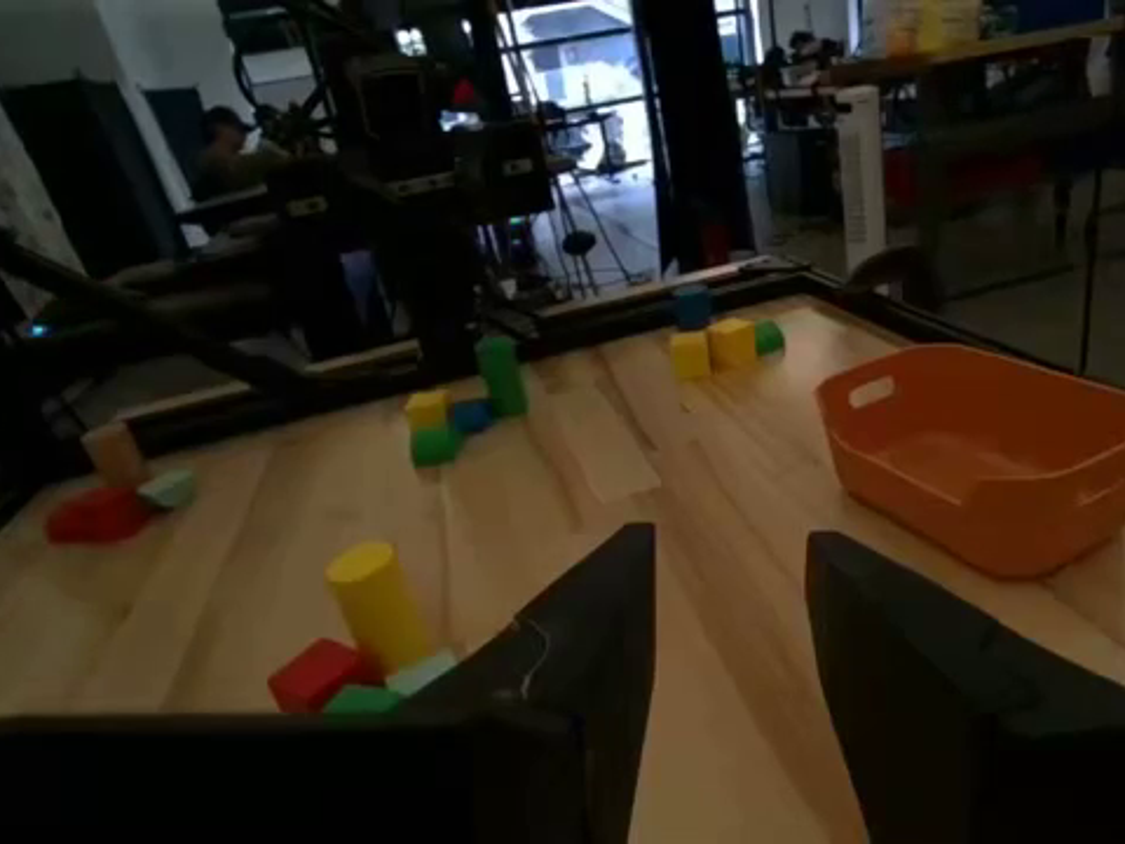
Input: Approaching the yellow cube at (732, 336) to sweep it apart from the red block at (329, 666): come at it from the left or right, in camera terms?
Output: left
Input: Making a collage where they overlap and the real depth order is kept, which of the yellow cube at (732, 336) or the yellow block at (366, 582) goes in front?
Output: the yellow block
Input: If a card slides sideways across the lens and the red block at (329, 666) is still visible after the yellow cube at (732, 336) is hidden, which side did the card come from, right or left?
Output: right
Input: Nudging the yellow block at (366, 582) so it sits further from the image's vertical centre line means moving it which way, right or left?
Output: left
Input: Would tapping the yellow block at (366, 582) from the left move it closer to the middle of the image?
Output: yes
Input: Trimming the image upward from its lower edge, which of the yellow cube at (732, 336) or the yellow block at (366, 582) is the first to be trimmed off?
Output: the yellow block
